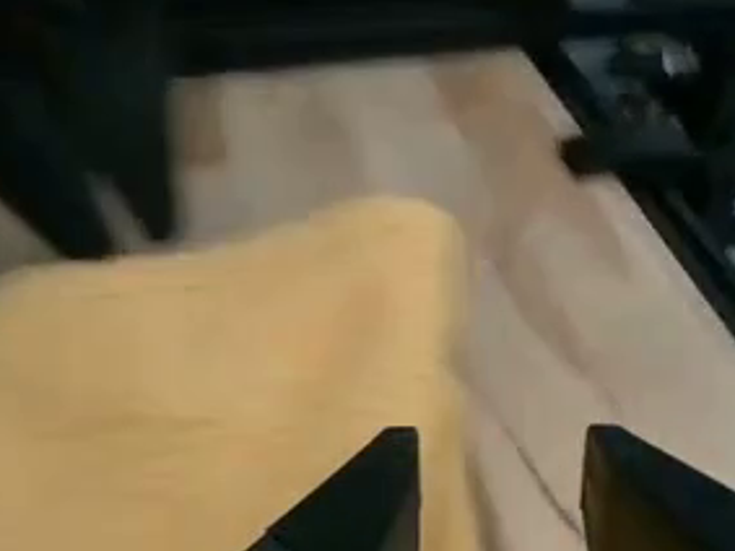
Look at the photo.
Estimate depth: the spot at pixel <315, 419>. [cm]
It's about 22.5 centimetres away.
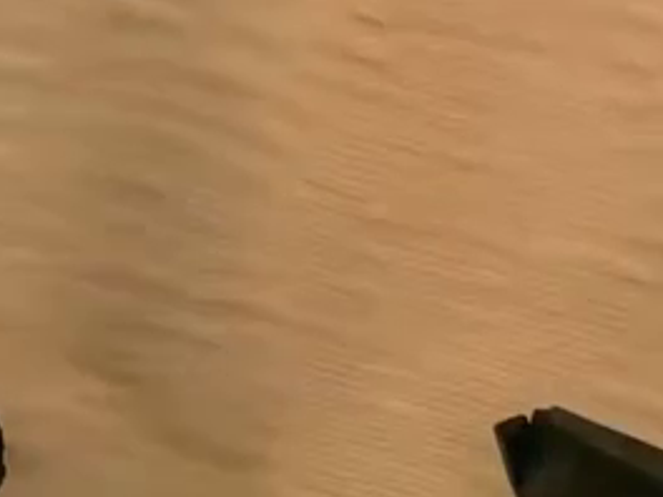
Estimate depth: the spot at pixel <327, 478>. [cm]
It's about 13.7 centimetres away.
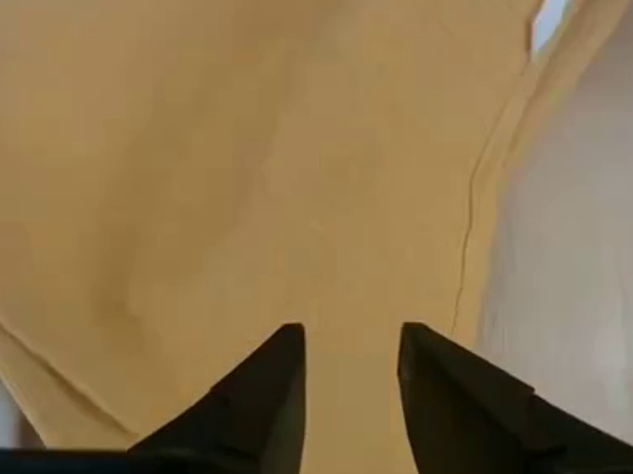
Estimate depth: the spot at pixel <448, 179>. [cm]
It's about 26.7 centimetres away.
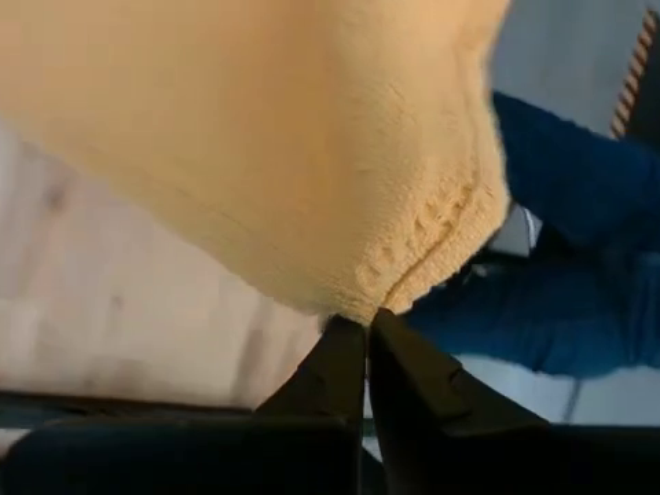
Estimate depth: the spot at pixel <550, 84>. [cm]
It's about 164.5 centimetres away.
